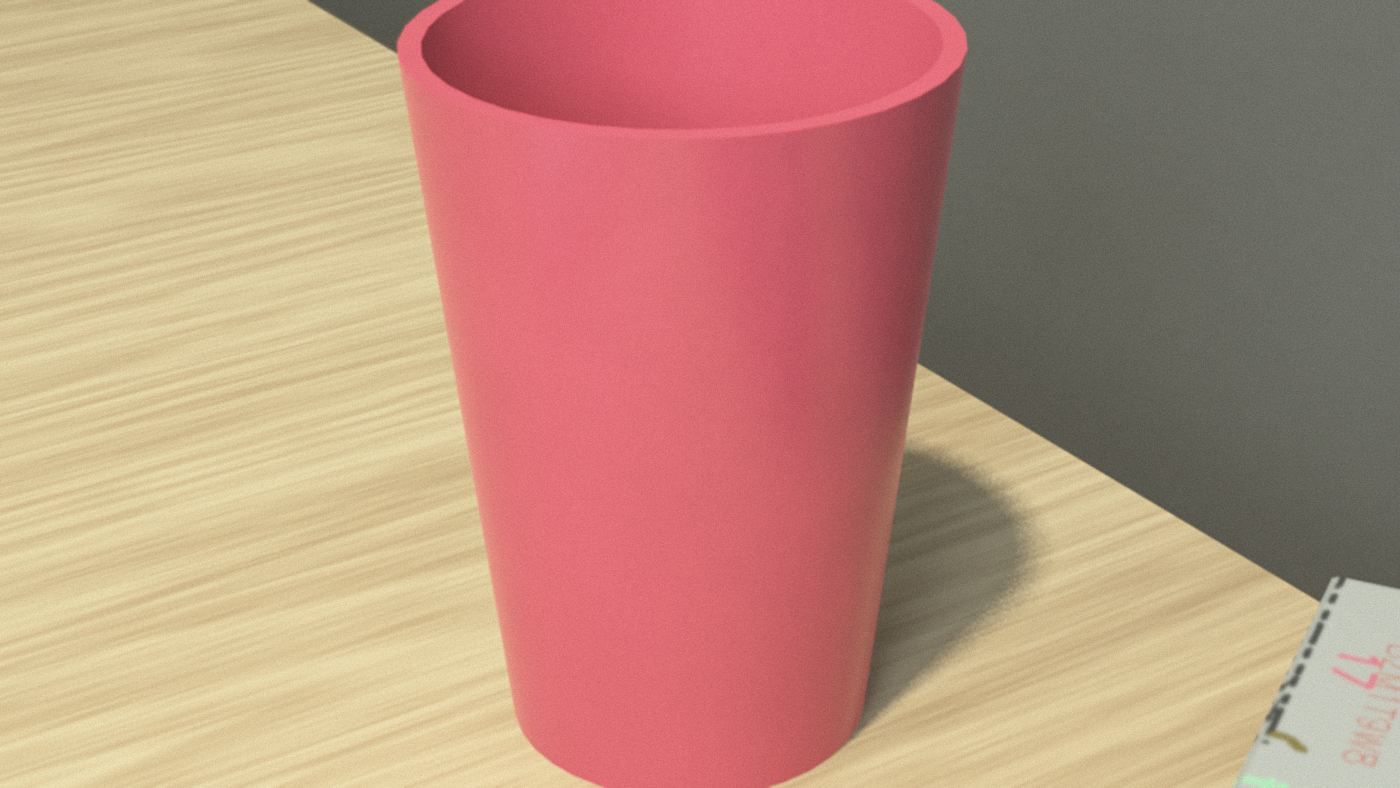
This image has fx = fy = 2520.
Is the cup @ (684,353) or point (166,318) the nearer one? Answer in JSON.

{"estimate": "cup @ (684,353)"}

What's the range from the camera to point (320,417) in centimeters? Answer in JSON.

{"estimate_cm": 45.6}

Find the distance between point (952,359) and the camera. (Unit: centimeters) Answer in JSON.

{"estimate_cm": 79.3}

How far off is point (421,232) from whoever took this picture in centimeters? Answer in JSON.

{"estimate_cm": 53.2}

